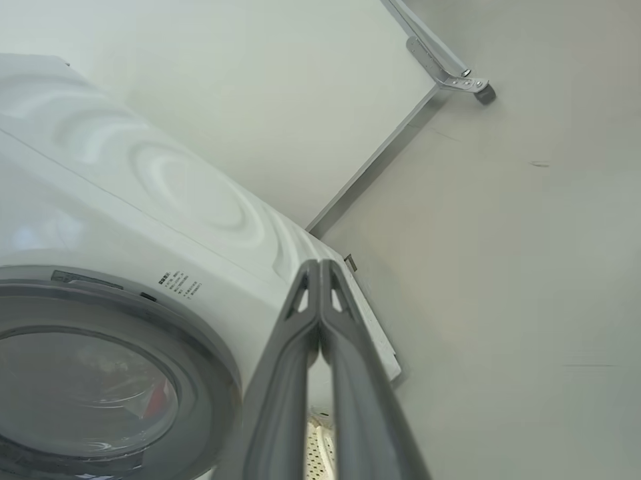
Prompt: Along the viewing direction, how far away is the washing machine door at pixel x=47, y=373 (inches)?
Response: 19.3 in.

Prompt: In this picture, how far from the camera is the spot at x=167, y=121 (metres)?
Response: 0.837 m.

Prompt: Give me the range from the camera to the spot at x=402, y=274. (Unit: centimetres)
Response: 77.4 cm.

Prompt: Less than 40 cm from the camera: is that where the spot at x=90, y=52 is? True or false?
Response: False.

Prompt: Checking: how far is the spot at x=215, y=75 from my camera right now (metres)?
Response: 0.823 m.

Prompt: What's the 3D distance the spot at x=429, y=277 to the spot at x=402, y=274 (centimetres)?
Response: 7.5 cm.

